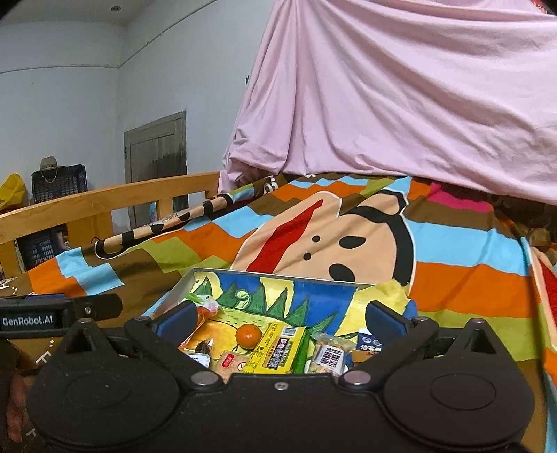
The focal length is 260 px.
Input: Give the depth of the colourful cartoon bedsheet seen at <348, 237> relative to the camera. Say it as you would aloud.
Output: Forty-five centimetres.
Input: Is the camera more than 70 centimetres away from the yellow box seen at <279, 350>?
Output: No.
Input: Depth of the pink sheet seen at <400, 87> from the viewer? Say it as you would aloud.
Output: Fifty-four centimetres.
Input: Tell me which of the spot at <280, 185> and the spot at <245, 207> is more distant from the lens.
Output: The spot at <280, 185>.
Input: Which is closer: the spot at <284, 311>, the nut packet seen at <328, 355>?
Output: The nut packet seen at <328, 355>.
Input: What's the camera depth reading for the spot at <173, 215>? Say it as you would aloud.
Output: Fifty-seven centimetres.
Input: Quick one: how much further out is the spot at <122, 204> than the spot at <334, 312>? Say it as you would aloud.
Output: Seventeen centimetres.
